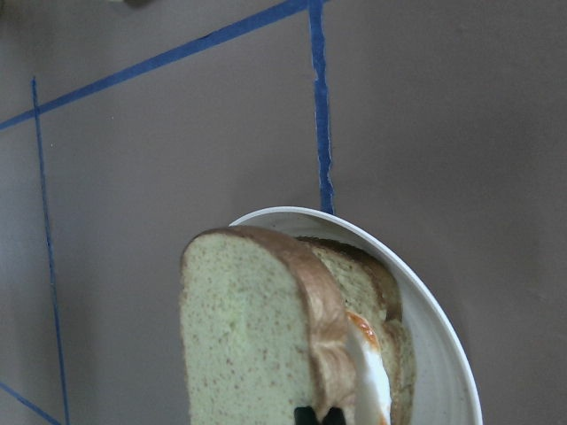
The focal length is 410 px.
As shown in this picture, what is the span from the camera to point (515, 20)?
0.593 feet

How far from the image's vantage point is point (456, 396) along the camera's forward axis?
0.650 feet

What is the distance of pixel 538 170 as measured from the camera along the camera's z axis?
7.10 inches

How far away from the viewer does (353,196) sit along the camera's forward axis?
238 mm

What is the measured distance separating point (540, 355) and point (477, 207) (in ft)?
0.238

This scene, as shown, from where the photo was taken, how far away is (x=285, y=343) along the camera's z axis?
0.494 ft

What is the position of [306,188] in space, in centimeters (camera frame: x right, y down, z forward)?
(1.4, -1.5, 25.8)

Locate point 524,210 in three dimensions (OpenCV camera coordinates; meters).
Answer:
(0.108, 0.000, 0.185)

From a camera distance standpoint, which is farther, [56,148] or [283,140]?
[56,148]

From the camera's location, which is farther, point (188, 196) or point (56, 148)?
point (56, 148)

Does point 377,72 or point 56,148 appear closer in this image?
point 377,72

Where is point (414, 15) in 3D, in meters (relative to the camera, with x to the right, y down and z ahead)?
(0.066, -0.100, 0.208)

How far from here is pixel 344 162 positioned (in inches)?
9.44

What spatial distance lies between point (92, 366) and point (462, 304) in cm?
41.7

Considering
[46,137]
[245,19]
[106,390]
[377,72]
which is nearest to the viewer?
[377,72]

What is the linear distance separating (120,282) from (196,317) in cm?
25.8

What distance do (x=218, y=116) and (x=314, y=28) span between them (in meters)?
0.096

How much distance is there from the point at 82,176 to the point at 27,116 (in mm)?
153

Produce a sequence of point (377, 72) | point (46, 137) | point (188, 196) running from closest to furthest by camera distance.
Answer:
1. point (377, 72)
2. point (188, 196)
3. point (46, 137)

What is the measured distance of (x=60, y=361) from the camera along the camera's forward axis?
512mm

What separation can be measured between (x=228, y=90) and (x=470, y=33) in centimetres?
16.3

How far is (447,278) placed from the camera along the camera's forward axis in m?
0.208

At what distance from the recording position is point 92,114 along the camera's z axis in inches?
16.22
